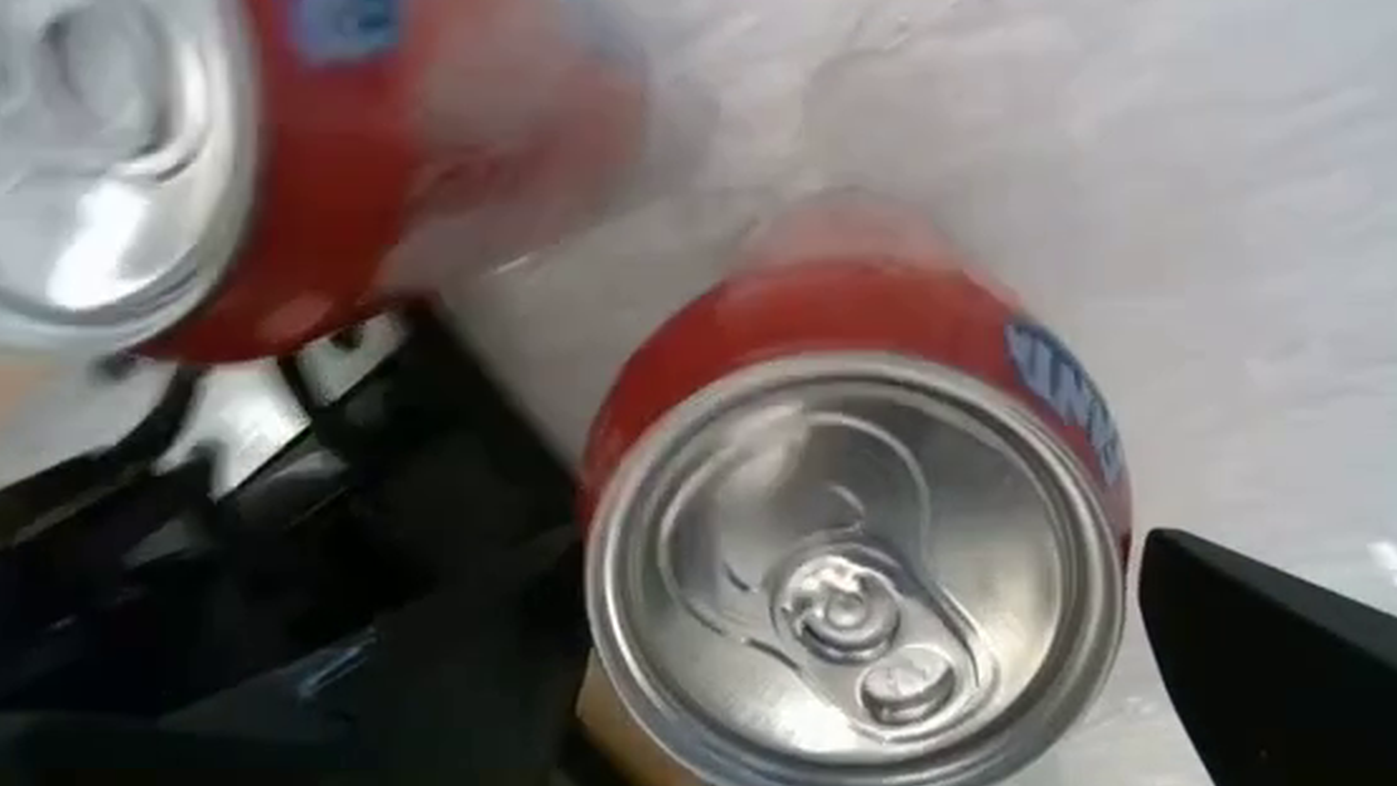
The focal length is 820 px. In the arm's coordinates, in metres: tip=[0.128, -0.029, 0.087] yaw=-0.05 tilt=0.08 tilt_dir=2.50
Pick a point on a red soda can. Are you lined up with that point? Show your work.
Red soda can: pixel (858, 489)
Where the gripper would land: (844, 566)
Offset right in the image ≈ 0.000 m
Offset up in the image ≈ 0.017 m
Image right, in the arm's axes = (cos(yaw), sin(yaw)) = (cos(-0.05), sin(-0.05)) = (0.999, -0.050)
Image up, in the arm's axes = (-sin(yaw), cos(yaw)) = (0.050, 0.999)
Move = offset right × image right + offset up × image up = 0.000 × (0.999, -0.050) + 0.017 × (0.050, 0.999) = (0.001, 0.017) m
Goal = tip + move = (0.128, -0.029) + (0.001, 0.017) = (0.129, -0.012) m
Distance to move = √(0.001² + 0.017²) = 0.017 m
Lined up (within 0.02 m)? 0.017 < 0.02, so yes
